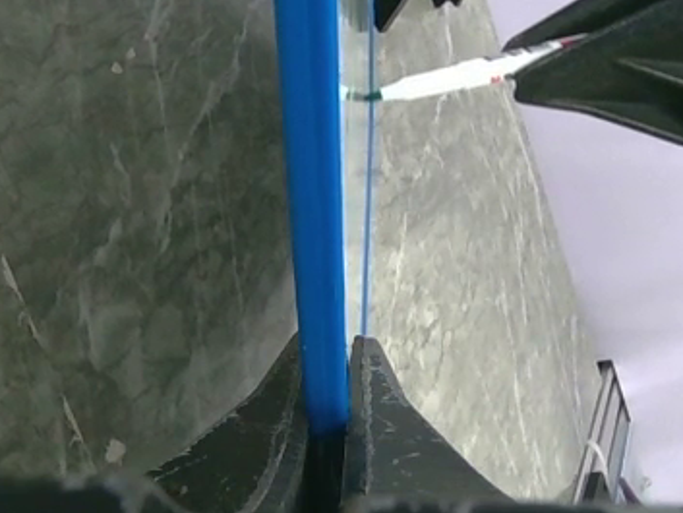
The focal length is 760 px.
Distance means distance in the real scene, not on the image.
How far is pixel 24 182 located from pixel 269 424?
0.140 metres

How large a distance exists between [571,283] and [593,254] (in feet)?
0.186

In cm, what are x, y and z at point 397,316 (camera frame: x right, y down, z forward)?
(2.9, 3.1, 38.6)

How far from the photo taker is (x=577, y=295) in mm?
781

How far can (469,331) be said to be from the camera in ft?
1.528

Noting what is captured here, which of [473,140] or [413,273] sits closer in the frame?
[413,273]

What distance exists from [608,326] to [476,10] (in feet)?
1.167

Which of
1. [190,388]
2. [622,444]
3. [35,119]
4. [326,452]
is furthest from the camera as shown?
[622,444]

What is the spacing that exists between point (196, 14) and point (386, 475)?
0.250 metres

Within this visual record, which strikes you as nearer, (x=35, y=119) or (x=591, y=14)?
(x=35, y=119)

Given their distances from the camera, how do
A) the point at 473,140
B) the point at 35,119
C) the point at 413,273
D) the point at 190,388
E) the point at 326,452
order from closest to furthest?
1. the point at 326,452
2. the point at 35,119
3. the point at 190,388
4. the point at 413,273
5. the point at 473,140

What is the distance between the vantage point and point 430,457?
87 millimetres

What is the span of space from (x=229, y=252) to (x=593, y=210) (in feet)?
1.846

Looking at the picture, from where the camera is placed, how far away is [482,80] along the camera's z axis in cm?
26.7

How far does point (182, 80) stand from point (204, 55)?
2.0 cm

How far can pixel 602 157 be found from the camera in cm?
73.4

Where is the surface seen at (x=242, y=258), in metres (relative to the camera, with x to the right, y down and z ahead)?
(-0.036, 0.001, 0.284)

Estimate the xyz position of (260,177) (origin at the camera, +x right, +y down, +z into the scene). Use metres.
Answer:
(-0.032, -0.032, 0.307)

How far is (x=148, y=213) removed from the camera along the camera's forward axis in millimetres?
245

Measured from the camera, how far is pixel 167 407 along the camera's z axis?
233 mm

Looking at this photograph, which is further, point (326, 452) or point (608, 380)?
point (608, 380)

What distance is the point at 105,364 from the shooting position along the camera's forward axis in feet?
0.709

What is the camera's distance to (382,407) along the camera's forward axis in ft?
0.340
